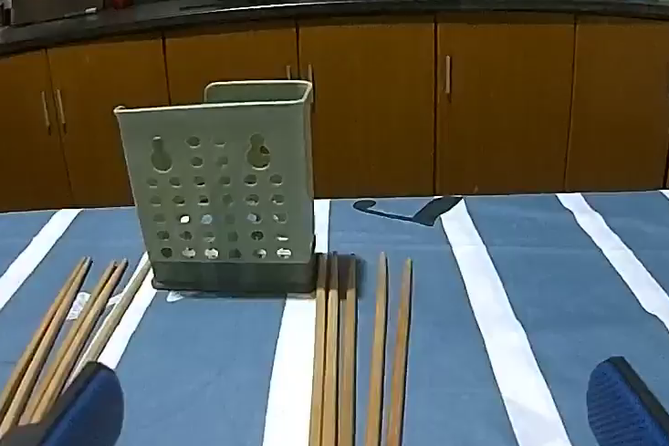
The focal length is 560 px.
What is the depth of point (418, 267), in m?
0.442
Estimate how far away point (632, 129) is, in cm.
161.9
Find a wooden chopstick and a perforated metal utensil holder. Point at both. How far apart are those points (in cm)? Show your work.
Wooden chopstick: pixel (404, 298), depth ≈ 39.6 cm
Perforated metal utensil holder: pixel (216, 171), depth ≈ 37.2 cm
Gap in the image plane ≈ 15.7 cm
Depth gap = 39.6 − 37.2 = 2.4 cm
Distance = √(gap in the image plane² + depth gap²) = √(15.7² + 2.4²) = 15.9 cm
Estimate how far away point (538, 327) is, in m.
0.360
